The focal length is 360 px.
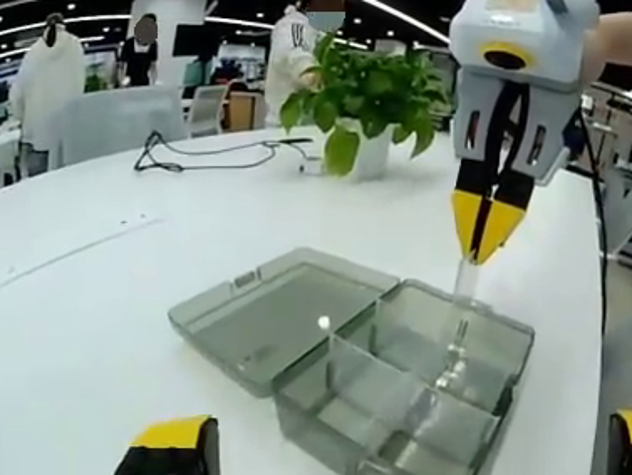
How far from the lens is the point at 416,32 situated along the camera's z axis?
4917mm

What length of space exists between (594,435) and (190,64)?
13.580 feet

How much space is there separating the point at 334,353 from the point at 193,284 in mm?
196

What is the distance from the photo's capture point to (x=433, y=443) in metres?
0.186

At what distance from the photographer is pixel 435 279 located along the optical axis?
384mm

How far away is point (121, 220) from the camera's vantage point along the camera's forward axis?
49.4cm

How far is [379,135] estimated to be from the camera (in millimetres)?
691

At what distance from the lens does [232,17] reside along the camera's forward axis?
519.3 centimetres

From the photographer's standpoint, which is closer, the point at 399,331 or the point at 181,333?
the point at 181,333

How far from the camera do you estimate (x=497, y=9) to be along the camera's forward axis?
131 mm

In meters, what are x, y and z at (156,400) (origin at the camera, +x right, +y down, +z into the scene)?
(-0.121, 0.108, 0.215)

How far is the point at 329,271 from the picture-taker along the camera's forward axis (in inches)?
13.32

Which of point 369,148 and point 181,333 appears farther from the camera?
point 369,148

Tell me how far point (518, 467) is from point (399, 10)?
6.011 meters

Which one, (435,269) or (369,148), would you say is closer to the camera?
(435,269)

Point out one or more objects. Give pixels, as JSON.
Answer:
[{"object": "clear divider", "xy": [461, 313]}]

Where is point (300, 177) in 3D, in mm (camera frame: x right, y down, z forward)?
(-35, -127, 743)

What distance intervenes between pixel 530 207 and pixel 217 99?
2762 mm
